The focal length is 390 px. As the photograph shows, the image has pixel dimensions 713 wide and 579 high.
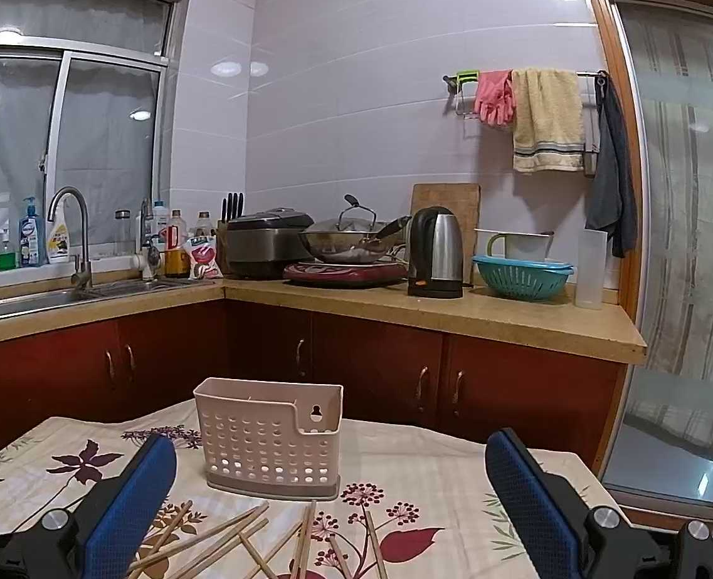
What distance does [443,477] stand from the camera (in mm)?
511

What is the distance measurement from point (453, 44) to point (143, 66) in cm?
142.2

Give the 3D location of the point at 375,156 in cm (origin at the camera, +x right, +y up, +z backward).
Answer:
(8.0, 53.5, -148.0)

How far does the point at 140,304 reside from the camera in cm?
91.8

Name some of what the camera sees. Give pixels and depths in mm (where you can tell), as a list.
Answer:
- floral cloth (453, 509): 434 mm
- teal basket (522, 277): 952 mm
- sliding glass door (704, 282)
- pale pink perforated utensil holder (268, 437): 437 mm

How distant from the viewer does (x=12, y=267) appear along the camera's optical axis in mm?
982

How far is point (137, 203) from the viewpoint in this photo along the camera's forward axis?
59.80 inches

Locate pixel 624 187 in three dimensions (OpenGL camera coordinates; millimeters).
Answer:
(786, 318, -899)

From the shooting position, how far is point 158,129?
156.6 centimetres

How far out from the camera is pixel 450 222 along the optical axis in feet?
3.144

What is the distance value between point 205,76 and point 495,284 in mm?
1654

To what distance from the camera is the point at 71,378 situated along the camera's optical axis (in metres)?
0.748

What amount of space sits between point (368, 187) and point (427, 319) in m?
0.866

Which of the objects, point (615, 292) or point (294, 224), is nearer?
point (615, 292)

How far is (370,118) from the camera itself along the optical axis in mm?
1472

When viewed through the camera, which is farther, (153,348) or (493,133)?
(493,133)

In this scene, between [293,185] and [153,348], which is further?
[293,185]

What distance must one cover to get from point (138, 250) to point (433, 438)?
1343 millimetres
